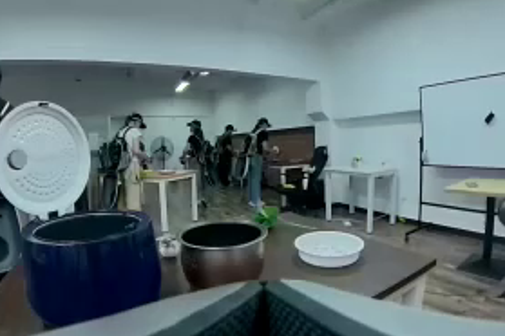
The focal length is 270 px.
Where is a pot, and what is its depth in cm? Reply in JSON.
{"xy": [218, 252], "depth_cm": 56.1}
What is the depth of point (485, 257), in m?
1.831
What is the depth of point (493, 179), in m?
2.078
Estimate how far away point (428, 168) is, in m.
2.875
